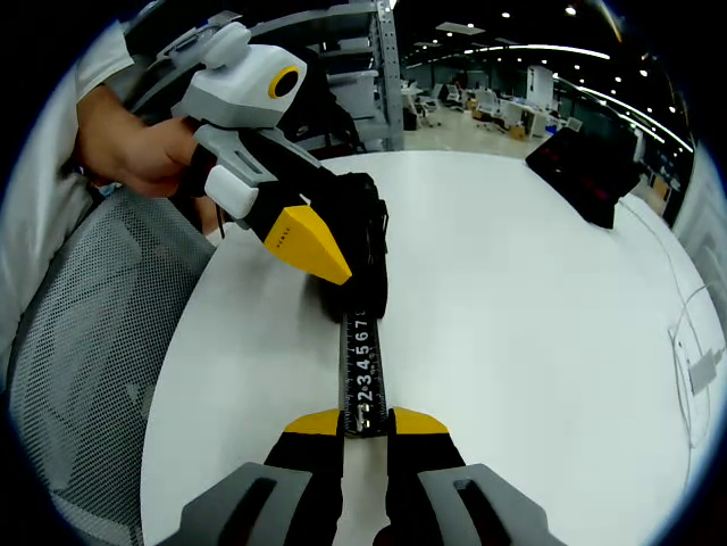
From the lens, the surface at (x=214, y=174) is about 111 mm away.
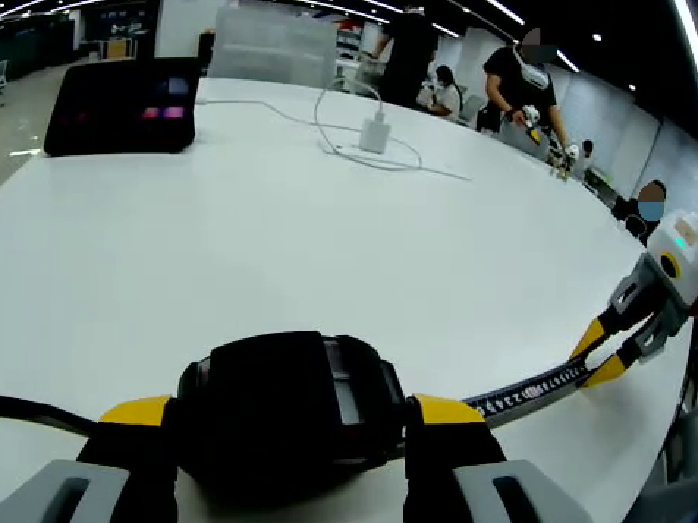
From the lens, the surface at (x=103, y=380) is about 126 mm away.
